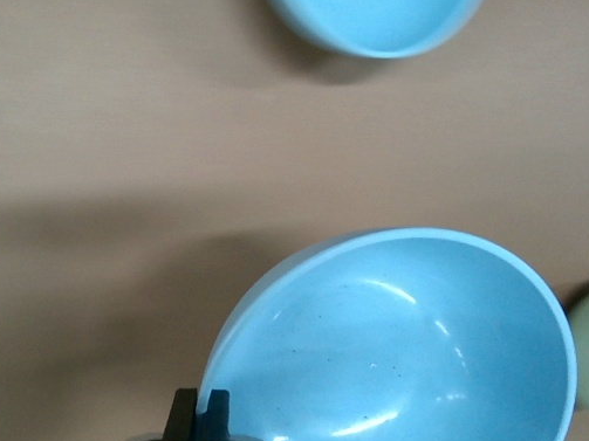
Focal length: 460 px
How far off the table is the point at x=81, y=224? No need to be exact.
It's 0 centimeters up.

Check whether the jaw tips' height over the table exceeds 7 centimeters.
Yes.

